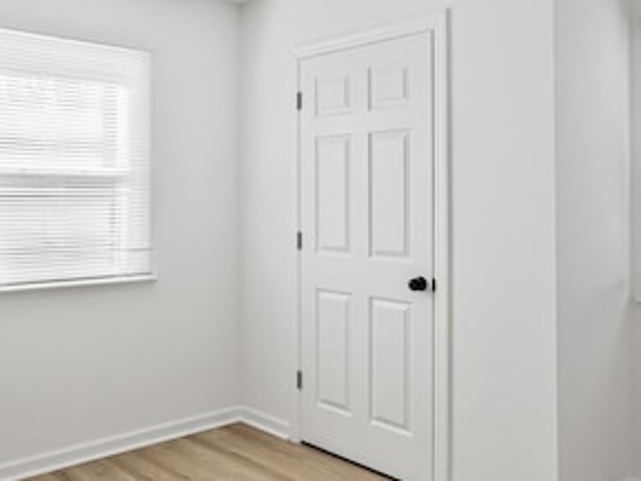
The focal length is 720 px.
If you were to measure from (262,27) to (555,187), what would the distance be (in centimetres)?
200

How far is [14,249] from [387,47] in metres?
2.03

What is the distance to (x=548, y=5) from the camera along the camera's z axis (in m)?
2.92

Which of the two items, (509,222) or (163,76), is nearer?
(509,222)

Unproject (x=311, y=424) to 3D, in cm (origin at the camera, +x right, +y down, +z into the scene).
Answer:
(-7, 99, 396)

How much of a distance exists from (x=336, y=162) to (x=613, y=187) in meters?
1.28

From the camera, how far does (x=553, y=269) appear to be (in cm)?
296

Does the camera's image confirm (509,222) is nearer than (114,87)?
Yes

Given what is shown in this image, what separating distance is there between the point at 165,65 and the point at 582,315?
7.97 feet

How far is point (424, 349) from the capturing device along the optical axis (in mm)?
3424

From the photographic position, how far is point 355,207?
145 inches

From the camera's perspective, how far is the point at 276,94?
4052 millimetres

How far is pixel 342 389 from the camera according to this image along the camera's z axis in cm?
380

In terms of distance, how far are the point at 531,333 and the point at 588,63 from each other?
1136 millimetres

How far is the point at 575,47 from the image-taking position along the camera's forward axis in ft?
9.93

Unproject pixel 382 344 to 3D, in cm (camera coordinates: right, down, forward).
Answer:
(29, 51, 361)

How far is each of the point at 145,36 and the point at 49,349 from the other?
1729 millimetres

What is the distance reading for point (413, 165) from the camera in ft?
11.2

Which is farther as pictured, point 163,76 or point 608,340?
point 163,76

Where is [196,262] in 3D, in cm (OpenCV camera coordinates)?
(-73, 13, 410)

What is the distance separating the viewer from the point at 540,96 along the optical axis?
2.97m
